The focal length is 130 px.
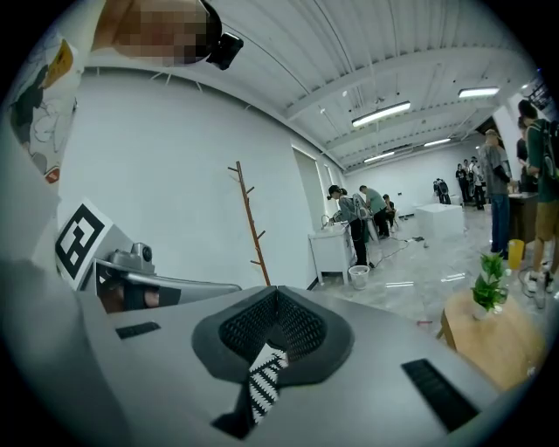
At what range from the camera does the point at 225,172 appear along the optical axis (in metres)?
1.05

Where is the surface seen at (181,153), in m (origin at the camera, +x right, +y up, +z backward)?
(-0.708, 0.517, -0.775)

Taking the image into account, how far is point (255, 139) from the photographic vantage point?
1.36 metres

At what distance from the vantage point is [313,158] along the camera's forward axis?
2549mm

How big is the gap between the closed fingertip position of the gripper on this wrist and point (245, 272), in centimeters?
107.8

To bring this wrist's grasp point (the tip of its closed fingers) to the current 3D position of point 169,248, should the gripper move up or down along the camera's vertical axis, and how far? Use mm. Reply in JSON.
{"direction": "down", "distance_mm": 100}

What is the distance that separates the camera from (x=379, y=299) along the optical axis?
1.21m

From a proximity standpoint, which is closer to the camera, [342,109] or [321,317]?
[321,317]

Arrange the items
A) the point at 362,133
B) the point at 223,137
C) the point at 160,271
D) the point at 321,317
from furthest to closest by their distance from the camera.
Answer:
the point at 362,133
the point at 223,137
the point at 160,271
the point at 321,317

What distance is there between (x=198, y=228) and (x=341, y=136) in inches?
128.64

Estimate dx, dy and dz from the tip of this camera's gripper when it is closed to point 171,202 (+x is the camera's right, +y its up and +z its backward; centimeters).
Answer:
(-68.4, 18.9, -61.5)

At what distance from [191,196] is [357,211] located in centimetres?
199.1

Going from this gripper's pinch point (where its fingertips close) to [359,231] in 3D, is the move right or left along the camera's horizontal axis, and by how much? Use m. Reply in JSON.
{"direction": "right", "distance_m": 1.209}

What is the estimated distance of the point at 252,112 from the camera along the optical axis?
1.40 meters

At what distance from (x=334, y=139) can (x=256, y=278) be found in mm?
3219

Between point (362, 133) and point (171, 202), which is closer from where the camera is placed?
point (171, 202)

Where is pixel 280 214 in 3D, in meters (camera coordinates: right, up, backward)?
(0.029, 0.111, -1.530)

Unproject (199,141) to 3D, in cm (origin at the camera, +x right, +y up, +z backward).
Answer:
(-63.6, 66.5, -88.2)

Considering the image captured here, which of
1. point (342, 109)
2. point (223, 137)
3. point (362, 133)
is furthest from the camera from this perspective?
point (362, 133)

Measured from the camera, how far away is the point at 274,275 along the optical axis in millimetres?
1331

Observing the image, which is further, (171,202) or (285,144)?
(285,144)

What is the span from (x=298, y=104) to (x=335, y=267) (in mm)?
2464

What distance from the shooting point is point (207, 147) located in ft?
3.06

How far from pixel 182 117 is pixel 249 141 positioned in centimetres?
69.7

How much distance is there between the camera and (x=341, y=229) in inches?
71.19

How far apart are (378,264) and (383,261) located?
11.2 cm

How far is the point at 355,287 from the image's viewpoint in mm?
1569
